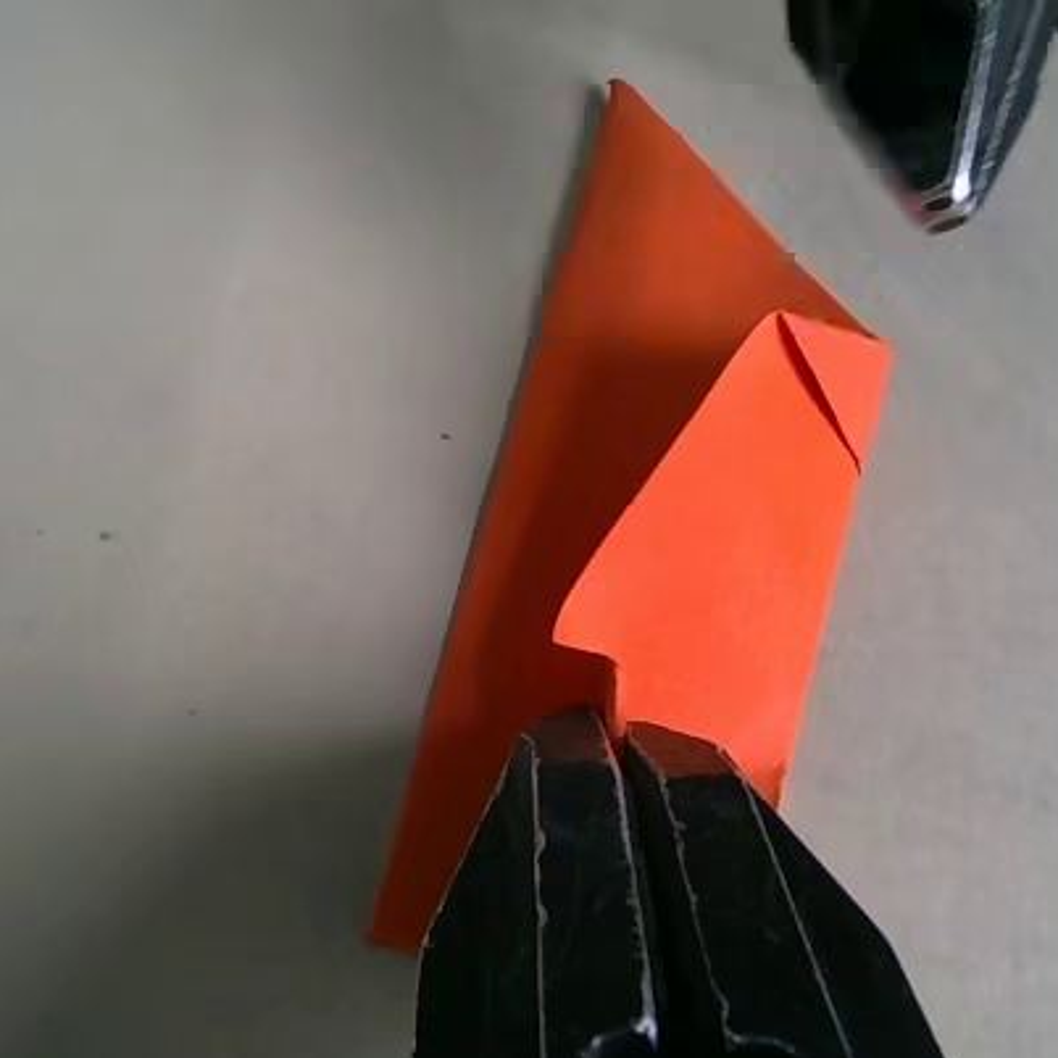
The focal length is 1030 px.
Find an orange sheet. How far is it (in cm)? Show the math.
Location: (656, 551)
Edges: (486, 508), (825, 605)
Apparent size = √((825 - 486)² + (605 - 508)²) = 353 px
Physical size ≈ 4.3 cm
Depth = focal length × physical size / apparent size = 1030 × 4.3 / 353 = 12.5 cm
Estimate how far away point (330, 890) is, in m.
0.088
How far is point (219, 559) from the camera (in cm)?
9.7
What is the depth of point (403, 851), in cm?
9.5
